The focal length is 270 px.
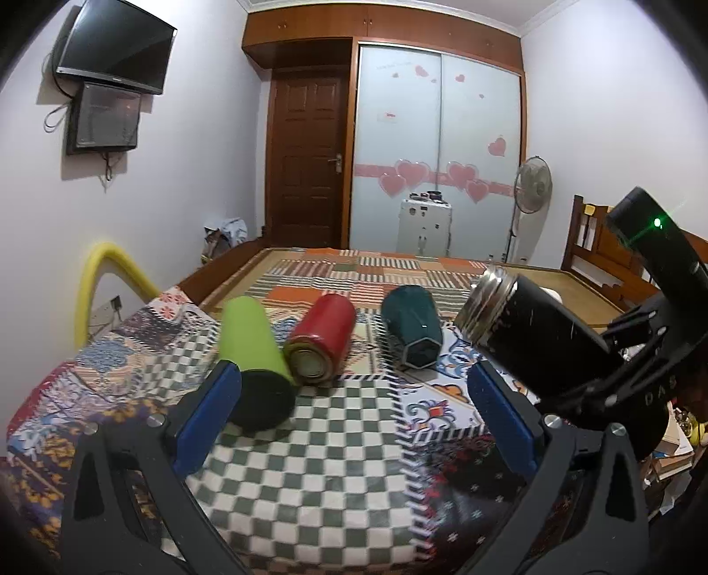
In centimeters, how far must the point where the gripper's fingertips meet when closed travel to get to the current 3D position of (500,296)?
9.5

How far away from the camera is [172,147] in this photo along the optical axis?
120.3 cm

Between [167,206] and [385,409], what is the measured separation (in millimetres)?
1656

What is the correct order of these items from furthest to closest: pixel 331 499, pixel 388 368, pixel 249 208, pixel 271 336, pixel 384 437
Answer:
pixel 249 208, pixel 388 368, pixel 271 336, pixel 384 437, pixel 331 499

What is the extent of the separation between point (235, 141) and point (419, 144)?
1610 millimetres

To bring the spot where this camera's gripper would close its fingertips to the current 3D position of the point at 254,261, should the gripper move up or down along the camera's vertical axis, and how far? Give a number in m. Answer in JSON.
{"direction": "up", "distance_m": 0.143}

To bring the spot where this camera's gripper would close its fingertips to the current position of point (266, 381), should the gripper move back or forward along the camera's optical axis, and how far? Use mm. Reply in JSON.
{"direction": "forward", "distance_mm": 56}

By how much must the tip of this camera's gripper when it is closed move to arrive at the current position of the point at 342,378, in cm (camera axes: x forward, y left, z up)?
(14.2, 1.2, -6.3)

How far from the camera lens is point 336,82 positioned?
225.8cm

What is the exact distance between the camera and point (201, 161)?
157.4 cm

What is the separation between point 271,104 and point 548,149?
270.8 centimetres

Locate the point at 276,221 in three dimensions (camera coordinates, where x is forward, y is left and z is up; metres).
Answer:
(2.865, 0.852, 0.700)

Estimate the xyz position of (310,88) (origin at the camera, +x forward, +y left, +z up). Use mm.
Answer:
(2296, 456, 2072)

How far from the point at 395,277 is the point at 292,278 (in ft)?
1.371

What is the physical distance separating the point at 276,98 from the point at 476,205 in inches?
91.01

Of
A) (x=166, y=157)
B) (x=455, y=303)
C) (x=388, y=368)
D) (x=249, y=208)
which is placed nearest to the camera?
(x=388, y=368)

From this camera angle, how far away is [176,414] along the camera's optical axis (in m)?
0.066

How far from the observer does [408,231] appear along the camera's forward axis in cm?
187.2

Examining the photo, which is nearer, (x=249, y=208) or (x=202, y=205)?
(x=202, y=205)

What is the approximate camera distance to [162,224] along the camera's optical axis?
4.147 ft

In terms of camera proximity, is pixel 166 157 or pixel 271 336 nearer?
pixel 271 336

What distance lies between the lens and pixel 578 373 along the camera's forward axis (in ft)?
0.396

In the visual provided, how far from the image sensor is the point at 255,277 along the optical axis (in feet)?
3.388

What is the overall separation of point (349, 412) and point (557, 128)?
2.296m

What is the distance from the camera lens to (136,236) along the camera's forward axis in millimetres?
1045

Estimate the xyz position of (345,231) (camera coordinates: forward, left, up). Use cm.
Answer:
(225.1, 6.9, 45.0)

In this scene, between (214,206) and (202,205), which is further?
(214,206)
